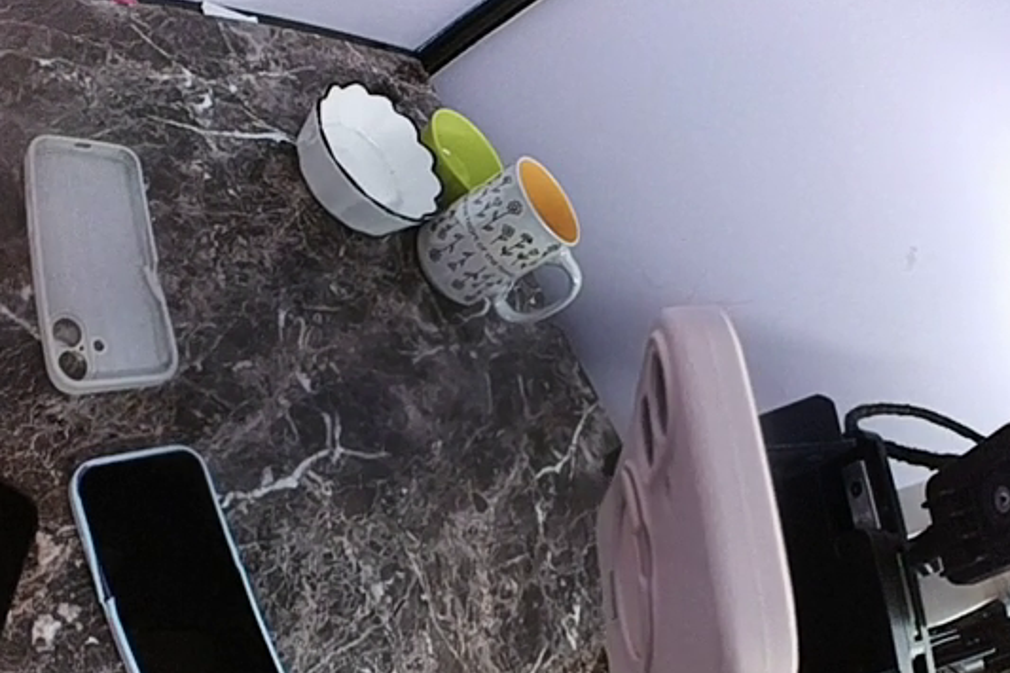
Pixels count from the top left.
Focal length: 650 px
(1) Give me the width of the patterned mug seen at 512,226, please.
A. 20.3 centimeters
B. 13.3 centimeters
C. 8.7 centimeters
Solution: B
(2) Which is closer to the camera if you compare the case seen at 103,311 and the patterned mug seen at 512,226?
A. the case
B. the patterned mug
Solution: A
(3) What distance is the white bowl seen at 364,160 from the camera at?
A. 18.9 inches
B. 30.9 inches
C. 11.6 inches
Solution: A
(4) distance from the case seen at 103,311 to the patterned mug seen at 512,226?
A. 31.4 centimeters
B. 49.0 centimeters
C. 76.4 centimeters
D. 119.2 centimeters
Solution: A
